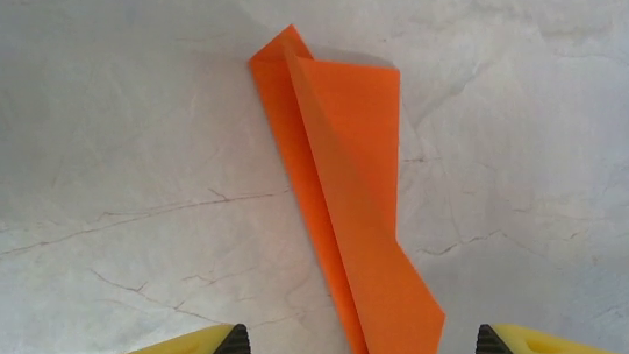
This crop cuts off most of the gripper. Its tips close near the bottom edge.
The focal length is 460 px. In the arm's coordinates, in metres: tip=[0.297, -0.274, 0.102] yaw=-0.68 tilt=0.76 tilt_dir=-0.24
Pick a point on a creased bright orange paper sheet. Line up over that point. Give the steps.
Creased bright orange paper sheet: at (333, 112)
Spot straight below the gripper: (200, 250)
Offset right in the image: about 0.052 m
Offset up in the image: about 0.046 m
Image right, in the arm's axes = (cos(yaw), sin(yaw)) = (cos(-0.68), sin(-0.68)) = (0.778, -0.629)
Image up, in the arm's axes = (-sin(yaw), cos(yaw)) = (0.629, 0.778)
Move = offset right * image right + offset up * image up = 0.052 * (0.778, -0.629) + 0.046 * (0.629, 0.778) = (0.069, 0.003) m
Target = tip + move = (0.297, -0.274) + (0.069, 0.003) = (0.366, -0.271) m
Length of the move = sqrt(0.069^2 + 0.003^2) = 0.069 m
Lined up to begin with (within 0.02 m)? 0.069 >= 0.02, so no
